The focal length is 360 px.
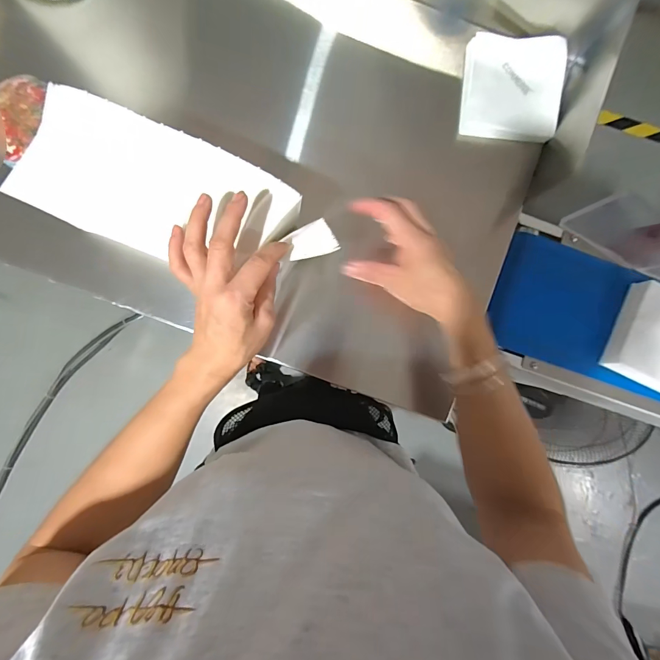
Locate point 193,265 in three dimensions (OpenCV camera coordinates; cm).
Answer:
(-11.5, -5.4, 30.2)

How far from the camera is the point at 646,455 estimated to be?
133.8 cm

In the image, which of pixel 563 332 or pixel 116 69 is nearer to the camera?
pixel 563 332

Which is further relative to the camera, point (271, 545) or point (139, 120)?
point (139, 120)

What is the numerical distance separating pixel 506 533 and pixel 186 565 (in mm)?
271

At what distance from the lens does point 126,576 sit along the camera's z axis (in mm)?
183

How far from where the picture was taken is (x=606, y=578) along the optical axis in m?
1.30

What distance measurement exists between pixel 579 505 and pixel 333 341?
1200 mm

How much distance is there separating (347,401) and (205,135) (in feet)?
1.83

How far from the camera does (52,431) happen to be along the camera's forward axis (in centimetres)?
128.9

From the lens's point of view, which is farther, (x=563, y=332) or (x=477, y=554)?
(x=563, y=332)

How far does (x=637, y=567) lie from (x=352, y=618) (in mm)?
2122

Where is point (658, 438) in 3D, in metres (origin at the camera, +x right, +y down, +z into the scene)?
(1.200, 0.395, 1.310)

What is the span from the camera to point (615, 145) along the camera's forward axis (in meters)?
1.34

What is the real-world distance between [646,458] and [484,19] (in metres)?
1.58

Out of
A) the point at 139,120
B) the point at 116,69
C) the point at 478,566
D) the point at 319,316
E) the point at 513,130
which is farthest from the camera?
the point at 319,316

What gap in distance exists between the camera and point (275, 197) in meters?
0.34

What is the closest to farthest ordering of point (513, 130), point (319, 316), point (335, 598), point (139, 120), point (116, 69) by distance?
point (335, 598), point (139, 120), point (513, 130), point (116, 69), point (319, 316)

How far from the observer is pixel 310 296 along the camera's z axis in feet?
2.73

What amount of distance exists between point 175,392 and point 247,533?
16.4cm

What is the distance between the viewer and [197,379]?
32.3 centimetres

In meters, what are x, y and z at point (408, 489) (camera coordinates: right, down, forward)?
(0.056, 0.115, 0.258)

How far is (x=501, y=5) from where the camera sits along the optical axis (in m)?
0.43
